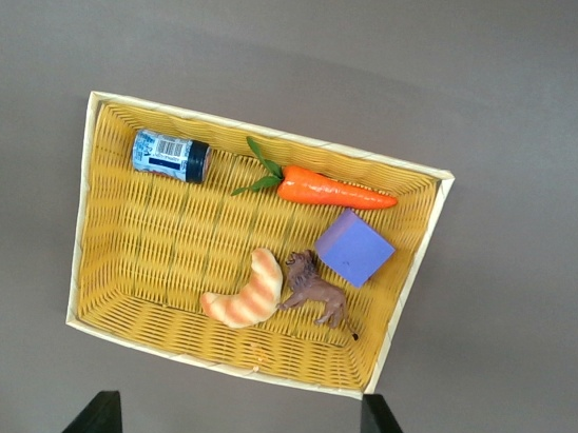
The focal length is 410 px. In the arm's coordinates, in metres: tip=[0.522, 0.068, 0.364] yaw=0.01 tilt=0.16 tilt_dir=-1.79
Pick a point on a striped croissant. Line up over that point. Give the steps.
Striped croissant: at (247, 308)
Going straight down, the gripper lands at: (271, 223)
Error right in the picture ≈ -0.030 m
Error up in the picture ≈ -0.099 m
Picture right, in the arm's axes = (cos(yaw), sin(yaw)) = (cos(0.01), sin(0.01)) = (1.000, 0.010)
Picture up, in the arm's axes = (-sin(yaw), cos(yaw)) = (-0.010, 1.000)
Move = error right × picture right + error up × picture up = -0.030 × (1.000, 0.010) + (-0.099) × (-0.010, 1.000) = (-0.029, -0.099) m
Goal = tip + move = (0.522, 0.068) + (-0.029, -0.099) = (0.493, -0.031) m
Length of the move = √((-0.029)² + (-0.099)²) = 0.103 m
Lined up before moving (within 0.02 m)? 0.103 ≥ 0.02, so no
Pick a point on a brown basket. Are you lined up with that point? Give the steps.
Brown basket: at (160, 241)
Going straight down, the gripper lands at: (271, 223)
Error right in the picture ≈ -0.142 m
Error up in the picture ≈ -0.023 m
Picture right, in the arm's axes = (cos(yaw), sin(yaw)) = (cos(0.01), sin(0.01)) = (1.000, 0.010)
Picture up, in the arm's axes = (-sin(yaw), cos(yaw)) = (-0.010, 1.000)
Move = error right × picture right + error up × picture up = -0.142 × (1.000, 0.010) + (-0.023) × (-0.010, 1.000) = (-0.142, -0.024) m
Goal = tip + move = (0.522, 0.068) + (-0.142, -0.024) = (0.380, 0.044) m
Length of the move = √((-0.142)² + (-0.024)²) = 0.144 m
Lined up (within 0.02 m)? 0.144 ≥ 0.02, so no
